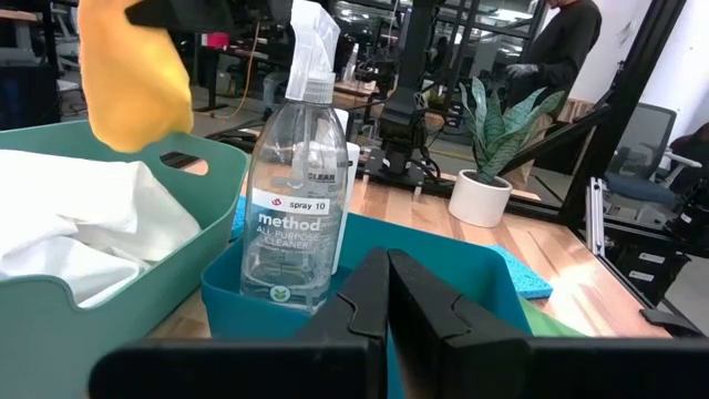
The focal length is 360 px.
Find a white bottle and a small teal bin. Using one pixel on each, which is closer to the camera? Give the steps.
White bottle: pixel (299, 160), depth ≈ 24.8 cm
Small teal bin: pixel (469, 265), depth ≈ 40.0 cm
Depths: 24.8 < 40.0
Closer: white bottle
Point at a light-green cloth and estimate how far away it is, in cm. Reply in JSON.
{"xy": [547, 327], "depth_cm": 39.2}
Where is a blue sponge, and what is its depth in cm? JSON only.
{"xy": [533, 287], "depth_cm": 44.6}
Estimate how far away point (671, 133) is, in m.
3.138
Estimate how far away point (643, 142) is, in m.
3.100
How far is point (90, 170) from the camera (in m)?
0.294
